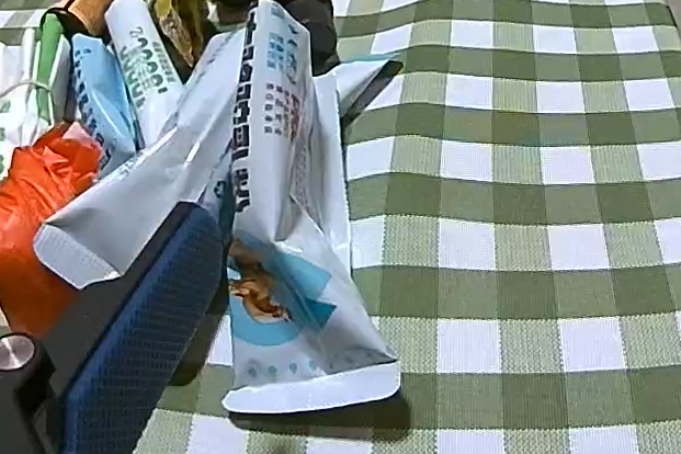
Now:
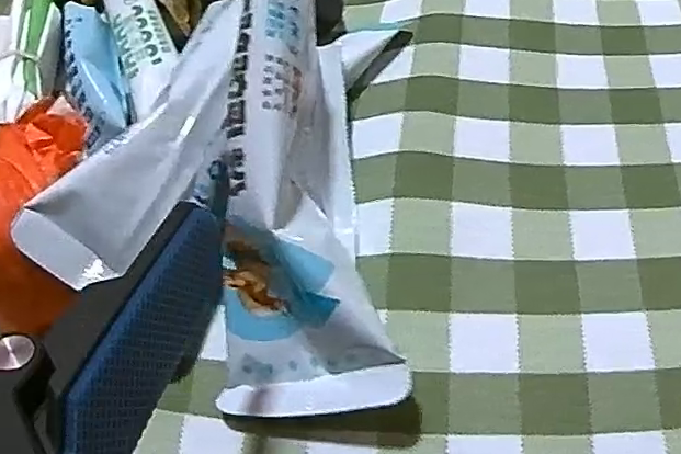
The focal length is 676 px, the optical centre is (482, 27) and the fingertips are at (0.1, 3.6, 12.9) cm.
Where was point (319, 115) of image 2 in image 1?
[316, 139]
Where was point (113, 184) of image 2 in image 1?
[127, 203]
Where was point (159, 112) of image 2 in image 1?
[168, 137]
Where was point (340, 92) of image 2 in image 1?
[335, 118]
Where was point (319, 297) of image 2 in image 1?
[318, 304]
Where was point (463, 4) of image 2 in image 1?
[449, 36]
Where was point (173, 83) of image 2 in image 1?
[180, 111]
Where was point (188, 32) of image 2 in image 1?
[191, 63]
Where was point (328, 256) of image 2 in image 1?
[326, 266]
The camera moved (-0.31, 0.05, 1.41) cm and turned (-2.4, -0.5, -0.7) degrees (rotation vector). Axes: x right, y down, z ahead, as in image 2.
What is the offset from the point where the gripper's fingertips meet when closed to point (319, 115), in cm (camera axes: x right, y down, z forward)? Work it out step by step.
Match in image 1: (316, 139)
Lens distortion: small
With the camera's turn undone = (316, 139) rotated by (2.4, 0.5, 0.7) degrees = (322, 108)
Disparity in y = 108 - 115 = -7 px, too small to triangulate
Estimated depth ≈ 16.7 cm
Right of the camera = (x - centre x) × depth / focal length = (319 - 482) × 16.7 / 676 = -4.0 cm
Down from the camera = (y - centre y) × depth / focal length = (115 - 27) × 16.7 / 676 = 2.2 cm
From the fingertips = (right, down, depth) - fingertips = (-4.0, 2.2, 16.7) - (0.1, 3.6, 12.9) = (-4.1, -1.4, 3.8) cm
Between the fingers? no
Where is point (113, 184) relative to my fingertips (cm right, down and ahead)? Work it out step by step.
Match in image 1: (127, 203)
Lens distortion: significant, but it mostly cancels in the depth
With the camera's turn undone = (127, 203) rotated by (2.4, 0.5, 0.7) degrees = (136, 168)
Disparity in x = 136 - 113 = 23 px
Pixels from centre = 136 - 482 = -346 px
Depth = (focal length × move right - pixels from centre × move ahead) / disparity = (676 × (-0.31) - (-346) × 1.41) / 23 = (-209.56 - (-487.86)) / 23 = 278.3 / 23 = 12.1 cm
Right of the camera ≈ -7.6 cm
Down from the camera ≈ 3.2 cm
From the fingertips = (right, down, depth) - fingertips = (-7.6, 3.2, 12.1) - (0.1, 3.6, 12.9) = (-7.7, -0.4, -0.8) cm
Between the fingers? no
